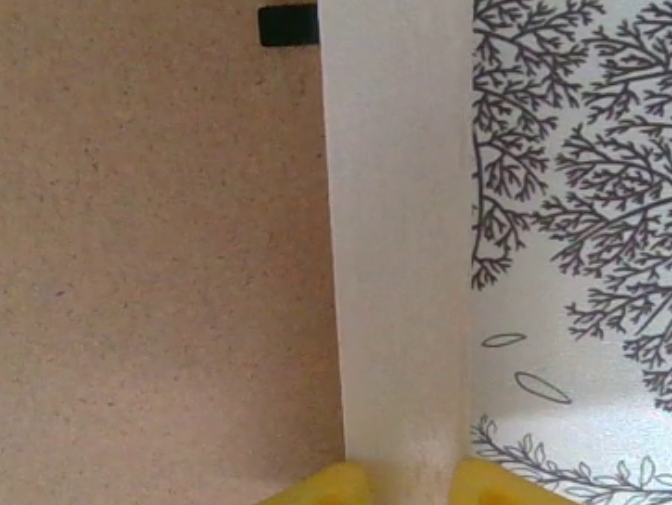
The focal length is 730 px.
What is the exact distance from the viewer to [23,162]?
0.10m

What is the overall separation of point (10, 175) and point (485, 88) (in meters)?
0.06

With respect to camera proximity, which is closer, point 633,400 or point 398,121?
point 398,121

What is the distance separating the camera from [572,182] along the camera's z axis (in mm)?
91

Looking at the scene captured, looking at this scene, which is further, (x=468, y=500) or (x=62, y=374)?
(x=62, y=374)

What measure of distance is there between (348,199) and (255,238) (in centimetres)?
1.7

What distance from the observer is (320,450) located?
106 millimetres

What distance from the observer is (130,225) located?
3.79 inches

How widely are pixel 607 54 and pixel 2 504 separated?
109 millimetres

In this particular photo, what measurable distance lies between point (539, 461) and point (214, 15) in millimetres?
77

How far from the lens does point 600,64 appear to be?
0.09 meters

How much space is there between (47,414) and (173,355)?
0.073 ft

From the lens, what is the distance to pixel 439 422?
0.303 ft

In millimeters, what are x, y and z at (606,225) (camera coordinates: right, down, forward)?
(35, -4, 92)

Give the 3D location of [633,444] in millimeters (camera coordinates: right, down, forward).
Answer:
(44, 28, 104)

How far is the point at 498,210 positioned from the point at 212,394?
0.05 metres

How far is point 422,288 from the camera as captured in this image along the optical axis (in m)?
0.09

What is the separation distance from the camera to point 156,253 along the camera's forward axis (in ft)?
0.32

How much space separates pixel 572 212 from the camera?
9.2 cm

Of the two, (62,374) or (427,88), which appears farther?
(62,374)

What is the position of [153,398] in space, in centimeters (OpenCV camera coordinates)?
(-2.6, 2.1, 10.5)
